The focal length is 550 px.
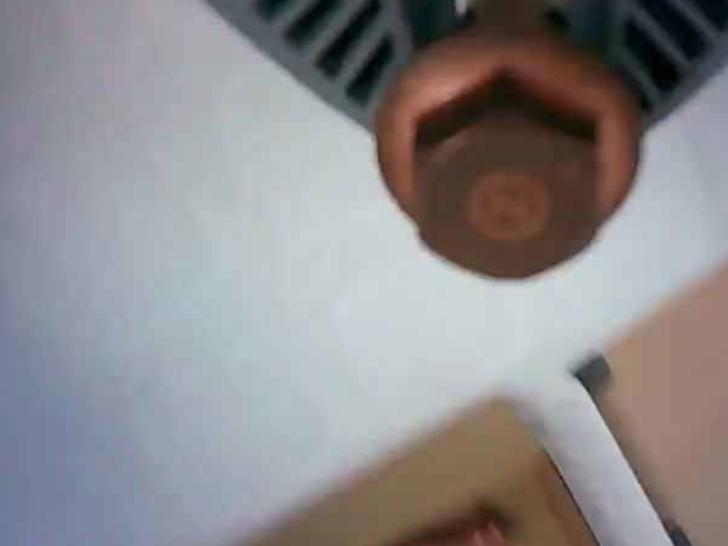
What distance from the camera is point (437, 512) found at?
1.012 feet

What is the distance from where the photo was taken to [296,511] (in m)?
0.335

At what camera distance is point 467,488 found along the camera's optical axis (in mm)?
307

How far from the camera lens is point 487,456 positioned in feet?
1.016

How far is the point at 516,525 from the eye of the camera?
292 mm

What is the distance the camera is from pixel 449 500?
308 mm

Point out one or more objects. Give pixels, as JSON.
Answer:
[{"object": "bolt", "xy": [509, 168]}]

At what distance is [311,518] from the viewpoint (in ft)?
1.086

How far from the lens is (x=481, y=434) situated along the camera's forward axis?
31.5cm

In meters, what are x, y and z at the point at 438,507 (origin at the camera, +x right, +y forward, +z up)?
(0.042, 0.309, -0.132)
